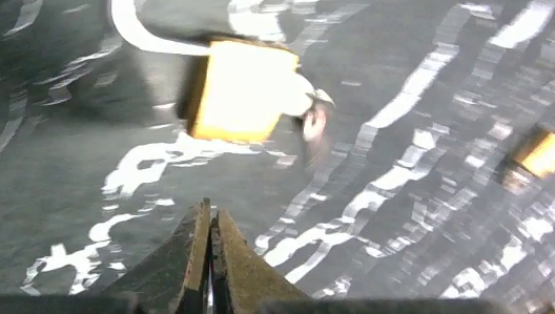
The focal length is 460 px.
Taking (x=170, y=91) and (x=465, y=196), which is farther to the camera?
(x=465, y=196)

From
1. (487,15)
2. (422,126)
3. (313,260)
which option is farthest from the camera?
(313,260)

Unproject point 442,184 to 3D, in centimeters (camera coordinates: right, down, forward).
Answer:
(9.5, 1.6, 28.2)

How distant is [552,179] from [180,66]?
307 mm

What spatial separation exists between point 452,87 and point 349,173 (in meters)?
0.06

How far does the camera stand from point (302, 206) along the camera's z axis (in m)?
0.23

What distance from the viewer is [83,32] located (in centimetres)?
12.8

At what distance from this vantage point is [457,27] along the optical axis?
0.679ft

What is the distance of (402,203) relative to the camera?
274 millimetres

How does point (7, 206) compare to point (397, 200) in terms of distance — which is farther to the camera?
point (397, 200)

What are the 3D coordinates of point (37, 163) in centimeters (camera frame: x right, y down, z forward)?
(-8.1, 0.2, 14.5)

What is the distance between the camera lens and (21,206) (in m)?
0.15

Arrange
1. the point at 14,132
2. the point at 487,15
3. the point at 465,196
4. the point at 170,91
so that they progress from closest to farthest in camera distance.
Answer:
the point at 14,132
the point at 170,91
the point at 487,15
the point at 465,196

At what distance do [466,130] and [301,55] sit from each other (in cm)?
12.9

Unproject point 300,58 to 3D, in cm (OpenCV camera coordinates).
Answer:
(0.8, -3.7, 17.4)

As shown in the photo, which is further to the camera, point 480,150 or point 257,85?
point 480,150

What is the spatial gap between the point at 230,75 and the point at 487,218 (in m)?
0.26

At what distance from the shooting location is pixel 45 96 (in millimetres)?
133

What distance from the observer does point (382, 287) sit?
32.9 centimetres

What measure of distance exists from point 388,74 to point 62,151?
0.14 metres

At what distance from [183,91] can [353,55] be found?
7.2cm

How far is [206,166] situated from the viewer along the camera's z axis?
0.601 ft

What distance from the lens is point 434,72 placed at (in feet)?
0.71
